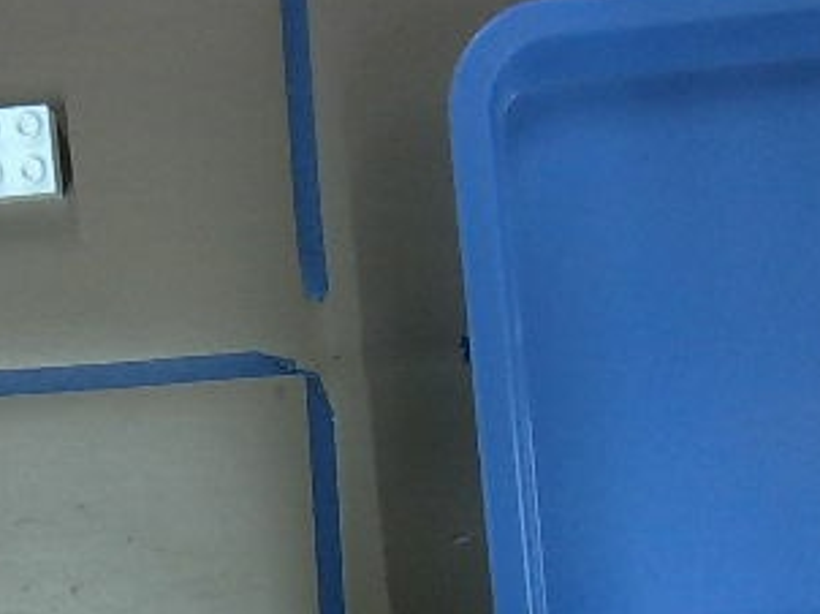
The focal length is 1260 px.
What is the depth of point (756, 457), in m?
0.49
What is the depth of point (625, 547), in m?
0.49
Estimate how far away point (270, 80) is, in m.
0.48
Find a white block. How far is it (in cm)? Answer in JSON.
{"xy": [9, 139], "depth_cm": 46.6}
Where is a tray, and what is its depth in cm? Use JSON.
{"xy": [783, 215], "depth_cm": 47.9}
